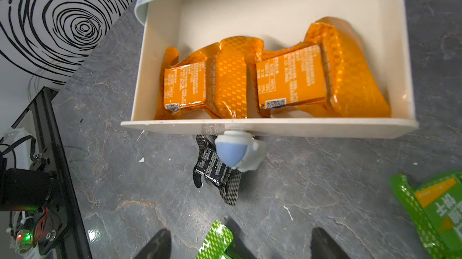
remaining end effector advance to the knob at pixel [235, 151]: 3.3 cm.
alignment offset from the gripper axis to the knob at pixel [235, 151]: Left by 0.4 cm, then up by 2.0 cm.
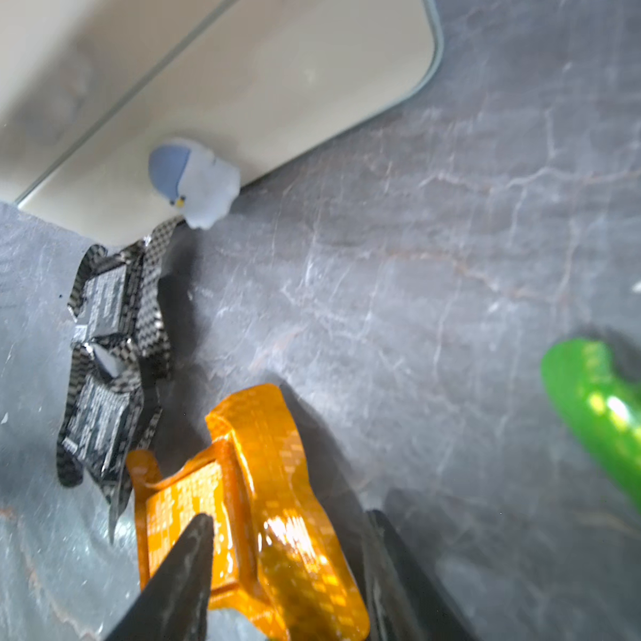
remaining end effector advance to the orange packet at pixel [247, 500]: 1.0 cm.
